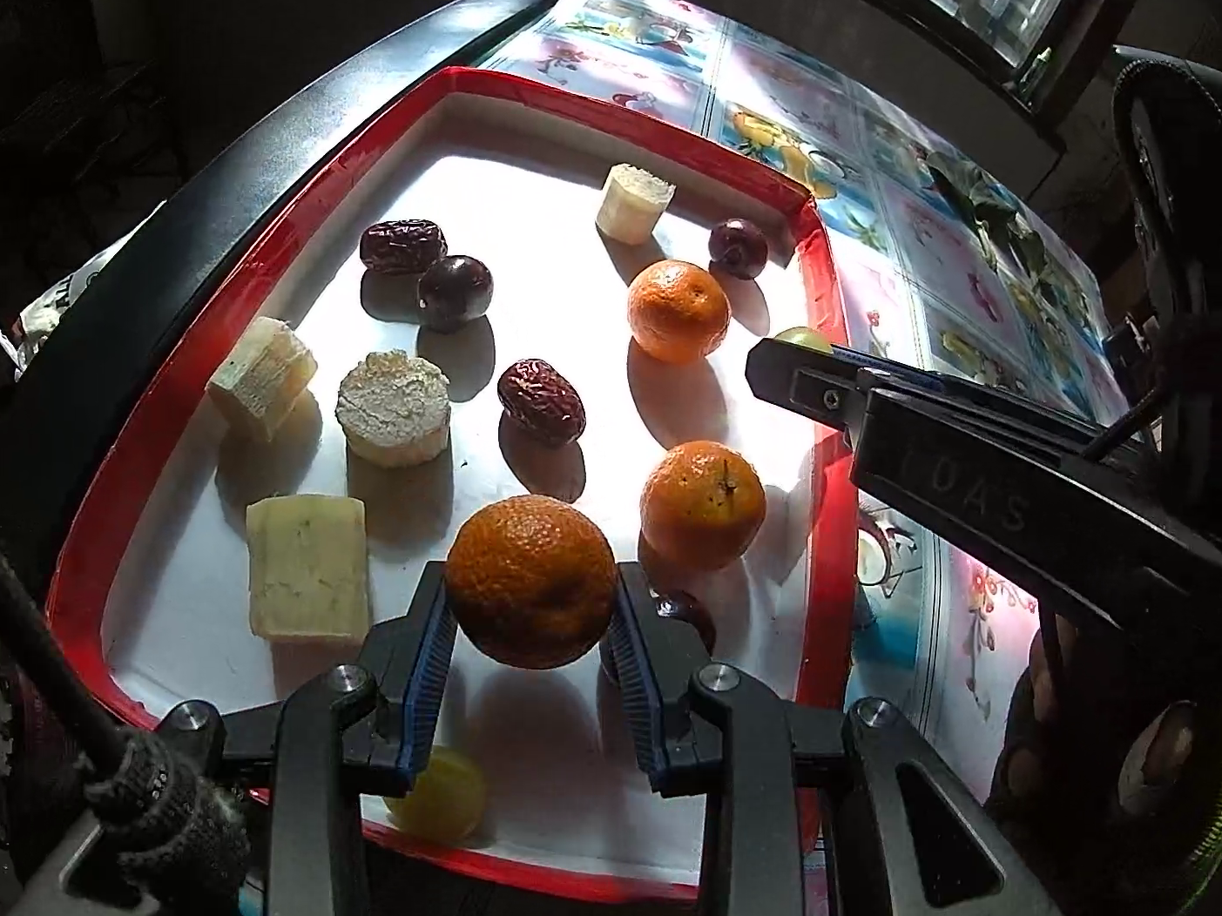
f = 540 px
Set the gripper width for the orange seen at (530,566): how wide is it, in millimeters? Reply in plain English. The breadth of the orange seen at (530,566) is about 35 millimeters.
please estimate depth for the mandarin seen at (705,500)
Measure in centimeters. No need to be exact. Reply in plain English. Seen from the camera, the mandarin seen at (705,500) lies at a depth of 13 centimeters.
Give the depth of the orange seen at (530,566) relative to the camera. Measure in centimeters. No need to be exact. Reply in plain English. The distance between the lens and the orange seen at (530,566) is 10 centimeters.
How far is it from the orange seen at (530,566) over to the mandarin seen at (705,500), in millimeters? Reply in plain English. The distance separating the orange seen at (530,566) and the mandarin seen at (705,500) is roughly 57 millimeters.
